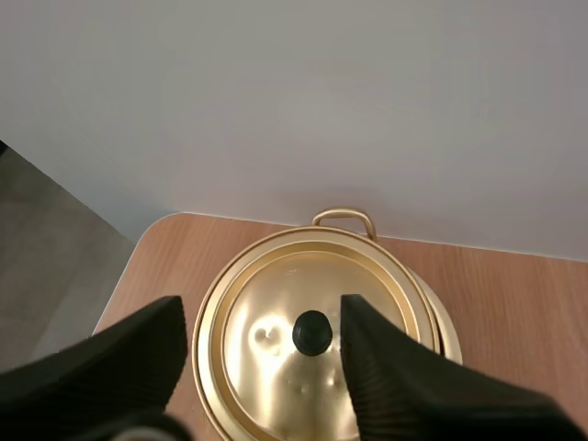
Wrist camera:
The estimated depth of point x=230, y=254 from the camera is 38.5 cm.
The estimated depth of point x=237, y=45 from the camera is 20.5 cm.
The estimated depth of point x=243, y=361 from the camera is 25.2 cm.
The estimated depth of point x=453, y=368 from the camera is 6.6 cm.
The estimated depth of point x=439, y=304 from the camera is 25.4 cm.
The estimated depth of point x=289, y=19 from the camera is 18.4 cm.
